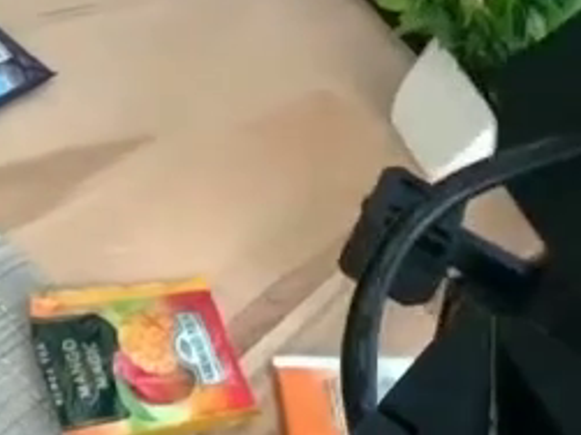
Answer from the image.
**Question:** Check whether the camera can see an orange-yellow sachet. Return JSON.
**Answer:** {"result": true}

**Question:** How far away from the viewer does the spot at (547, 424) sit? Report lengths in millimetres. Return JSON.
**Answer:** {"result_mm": 70}

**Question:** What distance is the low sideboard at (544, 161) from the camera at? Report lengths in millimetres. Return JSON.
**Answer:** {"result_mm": null}

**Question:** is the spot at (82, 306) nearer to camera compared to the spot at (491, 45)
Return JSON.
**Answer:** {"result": true}

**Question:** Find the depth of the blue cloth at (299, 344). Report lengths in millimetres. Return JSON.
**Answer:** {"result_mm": null}

